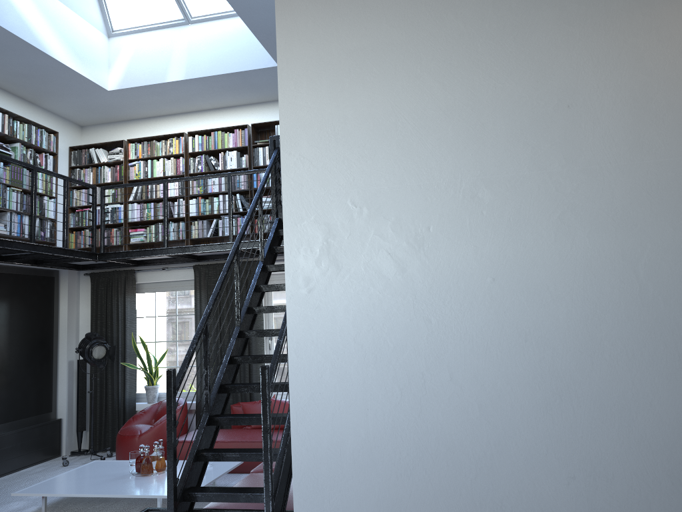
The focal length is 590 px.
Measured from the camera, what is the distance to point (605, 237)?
2.50 meters

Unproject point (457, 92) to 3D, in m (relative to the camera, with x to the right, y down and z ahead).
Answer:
(0.54, -0.64, 2.72)

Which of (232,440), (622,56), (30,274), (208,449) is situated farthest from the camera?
(30,274)

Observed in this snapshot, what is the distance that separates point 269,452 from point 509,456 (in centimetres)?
130

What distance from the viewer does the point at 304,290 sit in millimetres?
2759

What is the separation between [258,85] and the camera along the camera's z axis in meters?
7.42

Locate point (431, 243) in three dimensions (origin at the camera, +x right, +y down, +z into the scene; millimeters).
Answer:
(409, 48, 2657)

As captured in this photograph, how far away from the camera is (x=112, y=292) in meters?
8.03

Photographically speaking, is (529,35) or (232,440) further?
(232,440)

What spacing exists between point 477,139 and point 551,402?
1181 mm

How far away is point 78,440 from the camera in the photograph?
304 inches

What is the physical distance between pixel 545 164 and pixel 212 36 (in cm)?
553

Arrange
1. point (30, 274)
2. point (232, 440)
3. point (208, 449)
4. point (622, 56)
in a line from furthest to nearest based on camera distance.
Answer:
point (30, 274)
point (232, 440)
point (208, 449)
point (622, 56)

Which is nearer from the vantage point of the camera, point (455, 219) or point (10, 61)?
point (455, 219)

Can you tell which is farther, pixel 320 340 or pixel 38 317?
pixel 38 317

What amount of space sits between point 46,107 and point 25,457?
4393mm

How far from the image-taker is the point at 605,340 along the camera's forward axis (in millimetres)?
2450

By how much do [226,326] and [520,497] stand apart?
5.59m

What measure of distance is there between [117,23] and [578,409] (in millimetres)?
6984

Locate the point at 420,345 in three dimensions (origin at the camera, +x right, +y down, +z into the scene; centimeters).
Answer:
(35, 50, 261)

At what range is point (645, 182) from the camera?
2495 millimetres

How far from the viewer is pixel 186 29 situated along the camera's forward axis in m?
7.20

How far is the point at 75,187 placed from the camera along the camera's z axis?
8.16 meters
